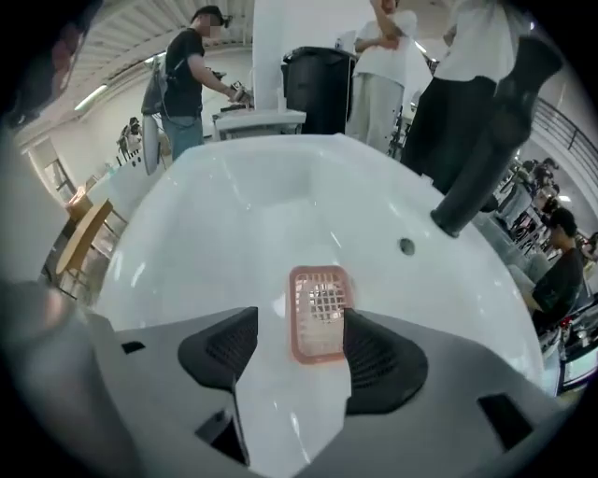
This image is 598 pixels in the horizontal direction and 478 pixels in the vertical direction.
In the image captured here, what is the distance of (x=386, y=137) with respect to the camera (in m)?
0.763

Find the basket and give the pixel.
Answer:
(320, 314)

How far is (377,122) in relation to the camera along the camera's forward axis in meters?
0.701

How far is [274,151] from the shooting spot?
24.6 cm

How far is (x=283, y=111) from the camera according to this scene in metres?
0.727

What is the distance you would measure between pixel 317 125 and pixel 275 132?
530 mm

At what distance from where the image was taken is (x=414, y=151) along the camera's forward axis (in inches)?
23.11

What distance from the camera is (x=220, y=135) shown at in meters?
0.571

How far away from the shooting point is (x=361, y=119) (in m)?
0.802

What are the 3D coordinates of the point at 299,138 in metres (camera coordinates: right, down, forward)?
(-0.001, -0.234, 0.288)

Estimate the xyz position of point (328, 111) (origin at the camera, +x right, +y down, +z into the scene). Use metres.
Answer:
(0.234, -1.047, 0.911)

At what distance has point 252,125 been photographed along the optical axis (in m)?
0.587
